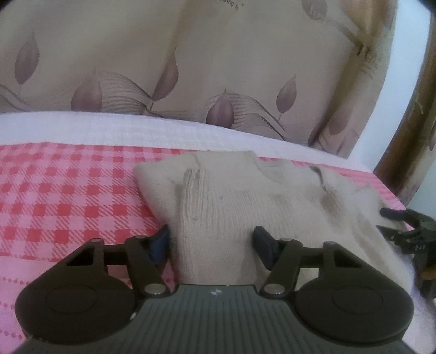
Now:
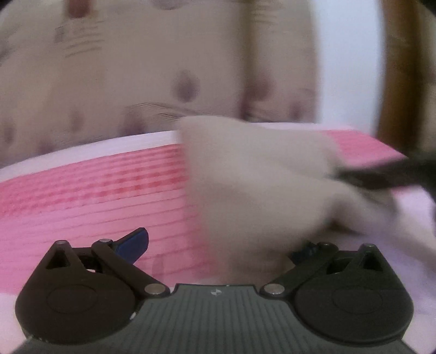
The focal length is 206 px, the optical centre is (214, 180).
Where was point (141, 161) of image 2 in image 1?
hidden
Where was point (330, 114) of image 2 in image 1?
[356, 153]
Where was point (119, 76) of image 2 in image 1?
[238, 55]
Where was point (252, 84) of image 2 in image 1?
[333, 118]
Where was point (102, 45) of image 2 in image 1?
[239, 8]
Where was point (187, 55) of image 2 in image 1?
[302, 69]
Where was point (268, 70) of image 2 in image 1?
[348, 112]
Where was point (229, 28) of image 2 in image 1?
[338, 62]
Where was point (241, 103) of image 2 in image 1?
[315, 129]
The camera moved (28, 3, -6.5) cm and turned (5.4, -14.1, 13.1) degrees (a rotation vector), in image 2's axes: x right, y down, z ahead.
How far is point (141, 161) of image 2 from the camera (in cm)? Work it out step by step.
Same point in image 1: hidden, so can't triangulate
Depth ≈ 32.5 cm
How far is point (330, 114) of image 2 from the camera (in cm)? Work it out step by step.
Same point in image 1: (356, 153)
Lens distortion: too large to triangulate
Depth ≈ 58.5 cm
